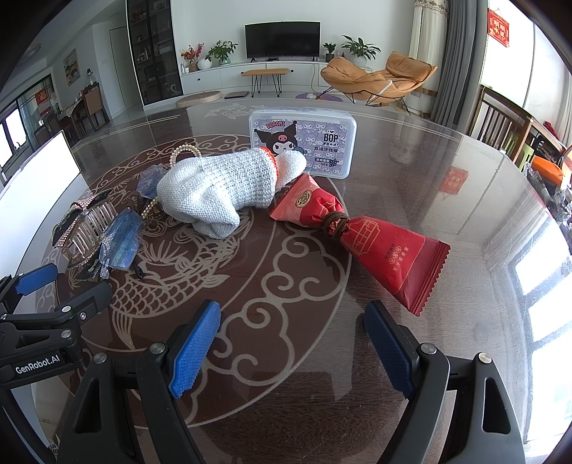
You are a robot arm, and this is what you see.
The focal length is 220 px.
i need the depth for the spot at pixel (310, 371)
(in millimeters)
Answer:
106 mm from the camera.
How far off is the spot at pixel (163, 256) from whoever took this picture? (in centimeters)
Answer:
The depth is 15.3 cm.
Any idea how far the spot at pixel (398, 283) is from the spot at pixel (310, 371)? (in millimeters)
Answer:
I'd say 69 mm.
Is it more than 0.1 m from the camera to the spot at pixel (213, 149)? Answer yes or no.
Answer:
yes
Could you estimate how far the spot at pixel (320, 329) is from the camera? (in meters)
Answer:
It's 0.121 m away.
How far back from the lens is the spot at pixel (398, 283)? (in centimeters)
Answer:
Approximately 11.1 cm.
